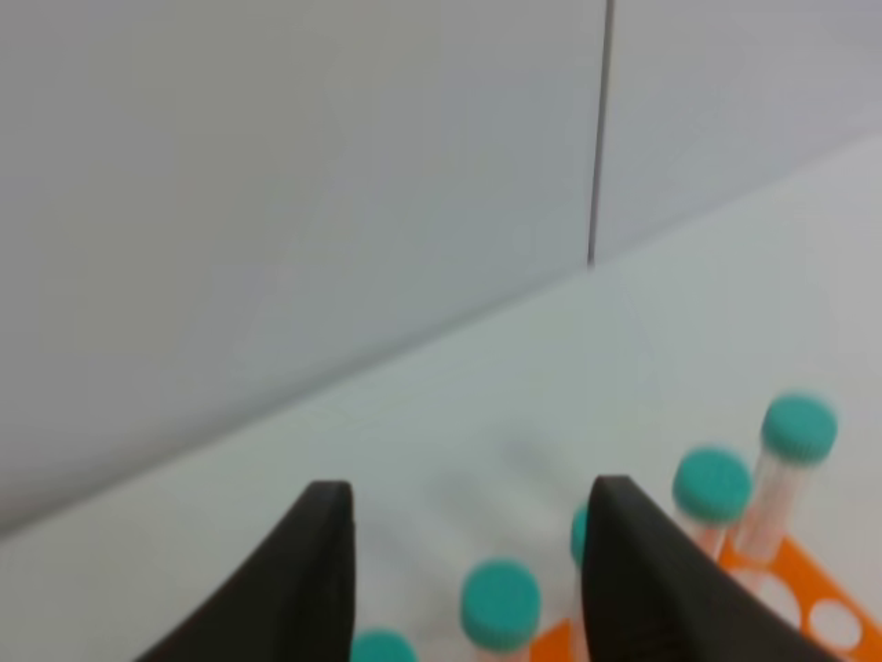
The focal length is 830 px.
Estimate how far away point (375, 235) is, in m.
0.391
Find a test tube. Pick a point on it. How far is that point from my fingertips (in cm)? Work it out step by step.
Where the fingertips would meet: at (471, 540), depth ≈ 12.4 cm
Test tube: at (500, 592), depth ≈ 20.0 cm
Forward = object depth - fingertip depth = 20.0 - 12.4 = 7.6 cm
Right of the fingertips ≈ 0.9 cm
Down from the fingertips ≈ 3.1 cm
Straight-line distance = √(forward² + right² + down²) = √(7.6² + 0.9² + 3.1²) = 8.3 cm
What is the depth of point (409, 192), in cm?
38.8
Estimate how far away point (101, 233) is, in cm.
31.6
